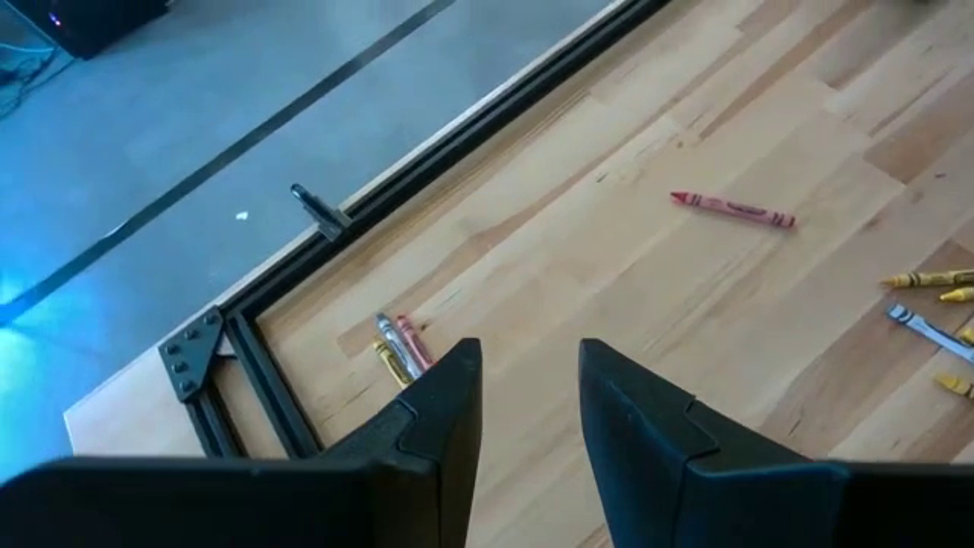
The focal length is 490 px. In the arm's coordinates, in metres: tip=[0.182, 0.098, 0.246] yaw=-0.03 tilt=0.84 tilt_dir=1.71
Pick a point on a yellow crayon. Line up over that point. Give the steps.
Yellow crayon: pixel (915, 280)
Going straight down, the gripper lands at: (579, 476)
Offset right in the image ~ 0.241 m
Offset up in the image ~ 0.118 m
Image right, in the arm's axes = (cos(yaw), sin(yaw)) = (cos(-0.03), sin(-0.03)) = (1.000, -0.030)
Image up, in the arm's axes = (-sin(yaw), cos(yaw)) = (0.030, 1.000)
Move = offset right * image right + offset up * image up = 0.241 * (1.000, -0.030) + 0.118 * (0.030, 1.000) = (0.245, 0.111) m
Target = tip + move = (0.182, 0.098) + (0.245, 0.111) = (0.427, 0.209) m
Distance to move = sqrt(0.245**2 + 0.111**2) = 0.269 m
Lined up before the move (within 0.02 m)? 0.269 >= 0.02, so no
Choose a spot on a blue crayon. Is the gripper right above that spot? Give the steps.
Blue crayon: pixel (898, 311)
Going straight down, the gripper lands at: (579, 476)
Offset right in the image ~ 0.224 m
Offset up in the image ~ 0.098 m
Image right, in the arm's axes = (cos(yaw), sin(yaw)) = (cos(-0.03), sin(-0.03)) = (1.000, -0.030)
Image up, in the arm's axes = (-sin(yaw), cos(yaw)) = (0.030, 1.000)
Move = offset right * image right + offset up * image up = 0.224 * (1.000, -0.030) + 0.098 * (0.030, 1.000) = (0.227, 0.091) m
Target = tip + move = (0.182, 0.098) + (0.227, 0.091) = (0.409, 0.189) m
Distance to move = sqrt(0.227**2 + 0.091**2) = 0.245 m
Lined up (within 0.02 m)? 0.245 >= 0.02, so no
